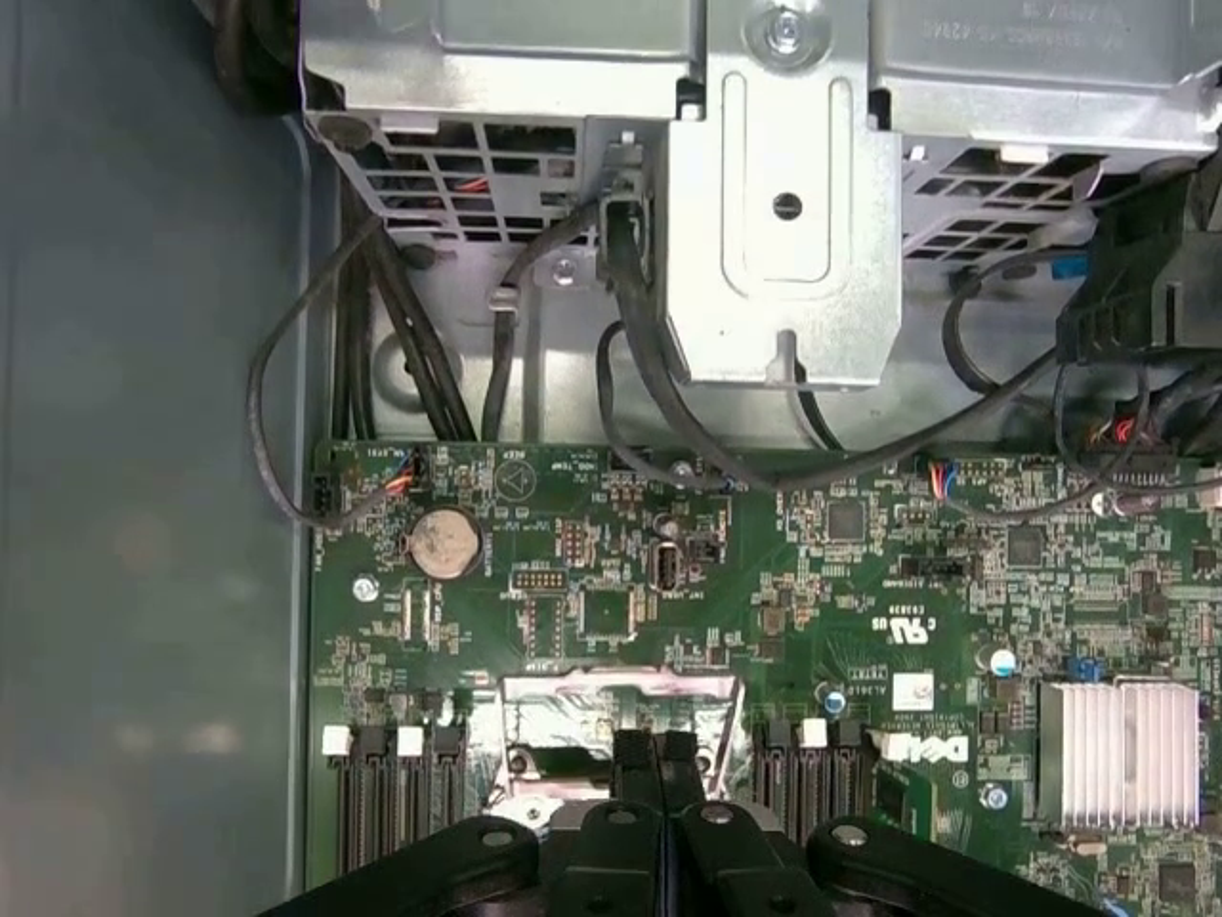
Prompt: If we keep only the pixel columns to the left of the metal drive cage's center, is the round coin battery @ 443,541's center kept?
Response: yes

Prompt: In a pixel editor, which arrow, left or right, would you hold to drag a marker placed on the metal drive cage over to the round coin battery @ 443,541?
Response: left

